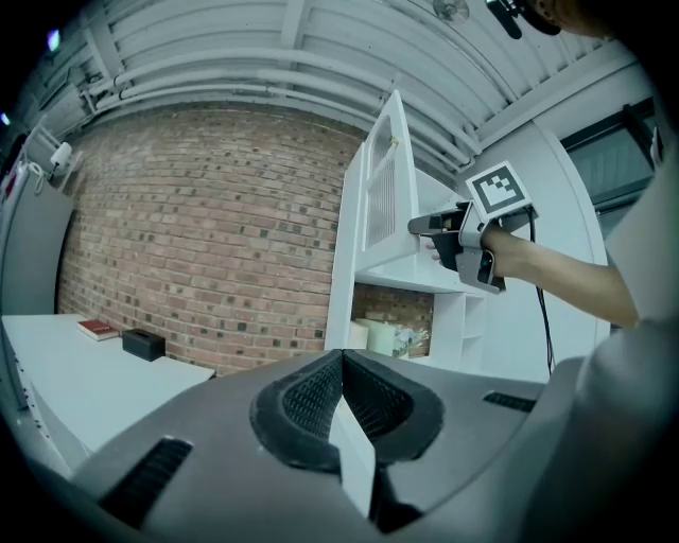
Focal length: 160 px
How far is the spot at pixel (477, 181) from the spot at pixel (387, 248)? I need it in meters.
0.226
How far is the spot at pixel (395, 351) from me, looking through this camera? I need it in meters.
0.611
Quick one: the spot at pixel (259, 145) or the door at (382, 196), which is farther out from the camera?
spot at pixel (259, 145)
